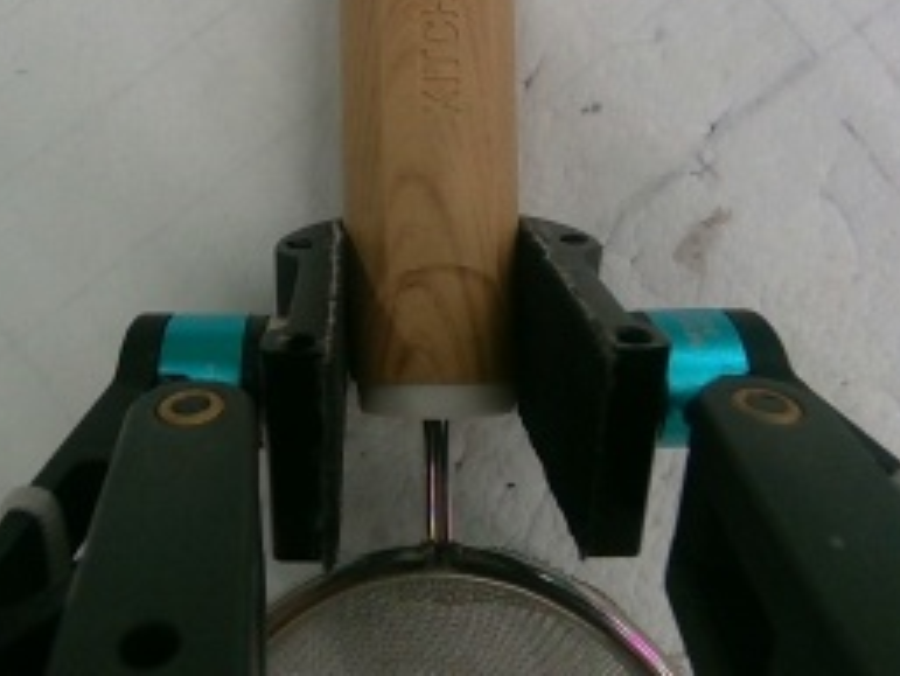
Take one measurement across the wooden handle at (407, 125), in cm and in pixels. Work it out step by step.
Real size ≈ 2.0 cm
Opposite edges: (344, 127), (512, 124)
Apparent size = √((512 - 344)² + (127 - 124)²) = 168 px
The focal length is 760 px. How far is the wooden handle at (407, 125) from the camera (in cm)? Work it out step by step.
Distance = focal length × real size / apparent size = 760 × 2.0 / 168 = 9.0 cm
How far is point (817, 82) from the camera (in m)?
0.114
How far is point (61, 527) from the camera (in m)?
0.066
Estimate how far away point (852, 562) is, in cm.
5.1
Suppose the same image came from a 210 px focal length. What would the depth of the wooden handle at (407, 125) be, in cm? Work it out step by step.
Distance = focal length × real size / apparent size = 210 × 2.0 / 168 = 2.5 cm
